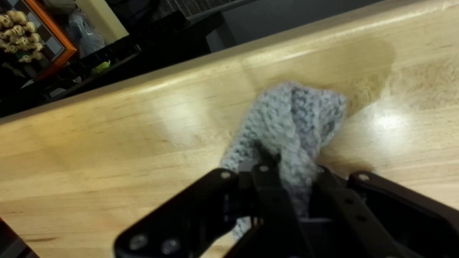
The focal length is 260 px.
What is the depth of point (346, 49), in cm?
13.2
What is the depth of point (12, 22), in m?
0.741
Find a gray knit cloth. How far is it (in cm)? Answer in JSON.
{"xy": [292, 121], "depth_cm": 13.0}
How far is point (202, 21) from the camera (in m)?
0.955
